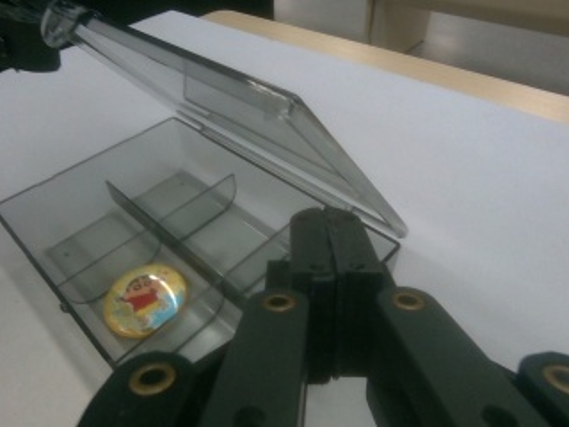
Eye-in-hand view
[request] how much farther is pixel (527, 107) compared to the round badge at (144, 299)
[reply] 17.7 centimetres
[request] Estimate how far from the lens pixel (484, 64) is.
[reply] 191.8 centimetres
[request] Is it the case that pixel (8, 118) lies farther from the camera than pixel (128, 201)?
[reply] Yes
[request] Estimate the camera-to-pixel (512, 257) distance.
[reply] 23.0 centimetres
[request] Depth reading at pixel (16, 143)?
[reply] 33.9 centimetres
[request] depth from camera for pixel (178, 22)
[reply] 53.6 centimetres
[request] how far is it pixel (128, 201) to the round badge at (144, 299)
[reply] 6.7 centimetres
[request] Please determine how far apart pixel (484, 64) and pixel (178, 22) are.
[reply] 186.1 centimetres
